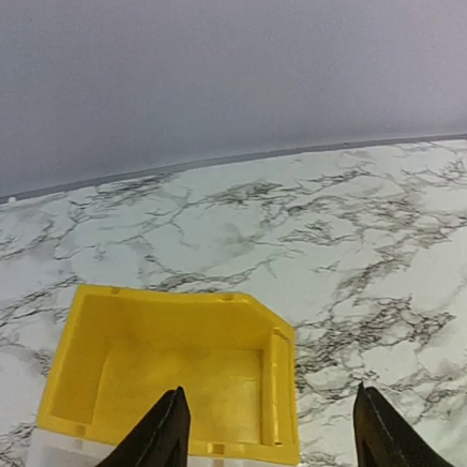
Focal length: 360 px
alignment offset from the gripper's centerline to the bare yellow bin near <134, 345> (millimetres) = left 124; down 144
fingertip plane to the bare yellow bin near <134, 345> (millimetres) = 165
